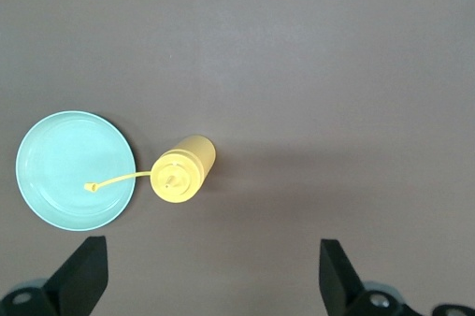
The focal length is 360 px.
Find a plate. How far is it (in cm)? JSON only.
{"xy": [73, 148], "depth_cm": 59.9}
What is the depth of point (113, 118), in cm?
60.1
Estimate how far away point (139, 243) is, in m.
0.617
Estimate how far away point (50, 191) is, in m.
0.604
